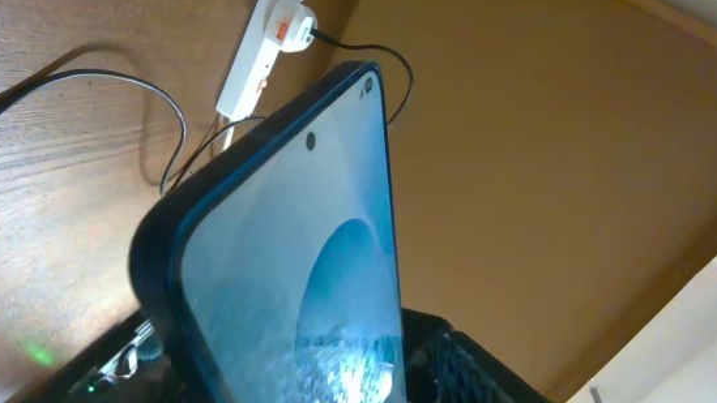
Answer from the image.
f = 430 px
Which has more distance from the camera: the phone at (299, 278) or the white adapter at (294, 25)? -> That would be the white adapter.
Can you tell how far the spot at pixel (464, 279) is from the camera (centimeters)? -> I'd say 88.9 centimeters.
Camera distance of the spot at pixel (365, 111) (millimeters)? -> The camera is 127 millimeters from the spot at pixel (365, 111).
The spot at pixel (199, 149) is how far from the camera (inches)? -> 20.0 inches or so.
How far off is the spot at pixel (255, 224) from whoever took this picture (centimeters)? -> About 7.6 centimeters from the camera.
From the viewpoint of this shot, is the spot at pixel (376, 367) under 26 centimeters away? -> yes
